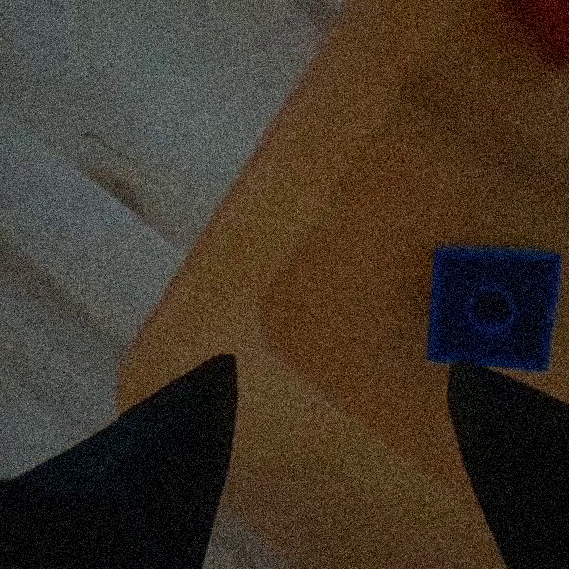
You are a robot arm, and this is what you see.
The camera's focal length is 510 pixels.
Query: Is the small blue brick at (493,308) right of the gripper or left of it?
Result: right
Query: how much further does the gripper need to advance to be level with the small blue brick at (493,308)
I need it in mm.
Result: 34
